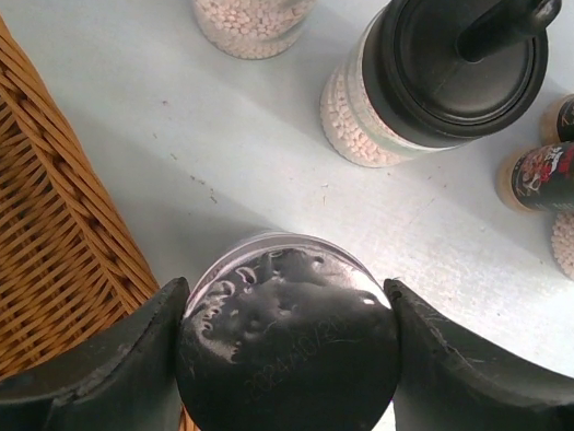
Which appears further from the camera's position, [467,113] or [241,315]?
[467,113]

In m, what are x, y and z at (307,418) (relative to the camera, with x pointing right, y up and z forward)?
(0.005, -0.049, 0.112)

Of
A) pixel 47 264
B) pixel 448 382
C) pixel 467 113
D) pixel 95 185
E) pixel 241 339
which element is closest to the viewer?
pixel 448 382

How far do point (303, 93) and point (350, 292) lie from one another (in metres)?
0.17

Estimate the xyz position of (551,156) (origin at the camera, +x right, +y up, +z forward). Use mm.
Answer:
(134, 29, 236)

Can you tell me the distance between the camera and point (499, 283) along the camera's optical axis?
281 mm

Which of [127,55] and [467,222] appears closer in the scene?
[127,55]

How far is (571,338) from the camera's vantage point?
0.29m

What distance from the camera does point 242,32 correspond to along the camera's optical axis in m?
0.23

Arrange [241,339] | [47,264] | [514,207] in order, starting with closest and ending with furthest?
[241,339] < [47,264] < [514,207]

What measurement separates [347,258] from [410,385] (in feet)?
0.11

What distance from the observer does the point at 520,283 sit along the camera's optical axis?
0.927ft

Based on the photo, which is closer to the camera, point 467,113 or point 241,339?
point 241,339

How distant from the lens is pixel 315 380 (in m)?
0.11

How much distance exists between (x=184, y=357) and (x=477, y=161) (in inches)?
8.89

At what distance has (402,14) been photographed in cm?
15.9

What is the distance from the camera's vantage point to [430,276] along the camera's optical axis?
27.5 centimetres

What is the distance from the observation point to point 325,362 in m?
0.11

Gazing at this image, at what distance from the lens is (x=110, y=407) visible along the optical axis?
0.234 ft

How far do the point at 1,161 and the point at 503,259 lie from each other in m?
0.28

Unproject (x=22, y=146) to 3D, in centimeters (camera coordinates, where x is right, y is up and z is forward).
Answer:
(-13.3, 3.5, 23.8)

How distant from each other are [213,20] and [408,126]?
11.3cm

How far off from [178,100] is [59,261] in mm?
105
